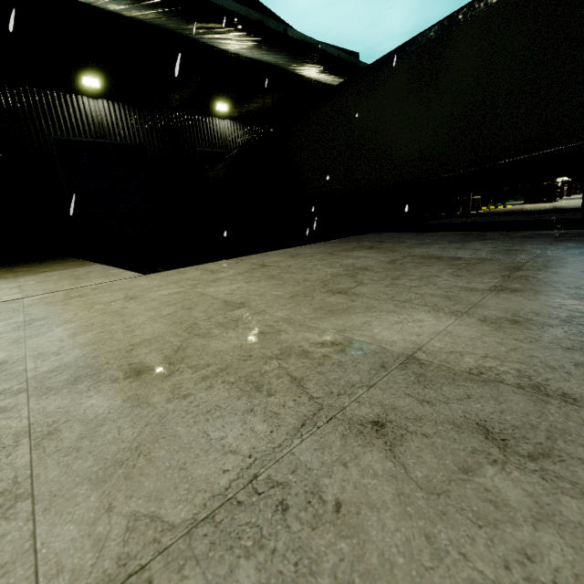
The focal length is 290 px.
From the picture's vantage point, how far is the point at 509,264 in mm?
2783

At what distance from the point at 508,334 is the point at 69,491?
1741mm

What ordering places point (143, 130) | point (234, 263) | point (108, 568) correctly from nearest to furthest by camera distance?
point (108, 568), point (234, 263), point (143, 130)

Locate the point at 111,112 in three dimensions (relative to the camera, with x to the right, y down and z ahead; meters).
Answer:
(-6.46, -6.43, 10.47)

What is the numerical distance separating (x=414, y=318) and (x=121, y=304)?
2.37m

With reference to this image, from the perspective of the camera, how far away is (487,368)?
1.12 metres

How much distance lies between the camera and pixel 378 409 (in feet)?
3.11

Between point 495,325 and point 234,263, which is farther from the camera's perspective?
point 234,263

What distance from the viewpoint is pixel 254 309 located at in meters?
2.08

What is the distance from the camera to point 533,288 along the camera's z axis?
2.01 meters

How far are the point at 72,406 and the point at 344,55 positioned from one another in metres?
11.8

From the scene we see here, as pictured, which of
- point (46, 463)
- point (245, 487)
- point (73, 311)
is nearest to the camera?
point (245, 487)

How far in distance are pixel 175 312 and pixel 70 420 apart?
3.91 ft

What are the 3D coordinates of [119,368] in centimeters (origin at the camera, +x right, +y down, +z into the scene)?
(-82, 36, 138)

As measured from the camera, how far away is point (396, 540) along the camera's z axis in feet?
1.88

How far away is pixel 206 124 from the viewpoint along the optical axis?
12.8 meters

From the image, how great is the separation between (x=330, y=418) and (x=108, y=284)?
359 centimetres

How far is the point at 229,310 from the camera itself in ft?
6.93

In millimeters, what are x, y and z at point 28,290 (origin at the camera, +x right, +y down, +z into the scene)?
(-3205, -17, 3555)

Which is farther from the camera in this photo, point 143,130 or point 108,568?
point 143,130

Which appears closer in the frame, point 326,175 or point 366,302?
point 366,302

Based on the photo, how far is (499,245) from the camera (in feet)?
12.9

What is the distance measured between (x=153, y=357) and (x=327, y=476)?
1.09 m
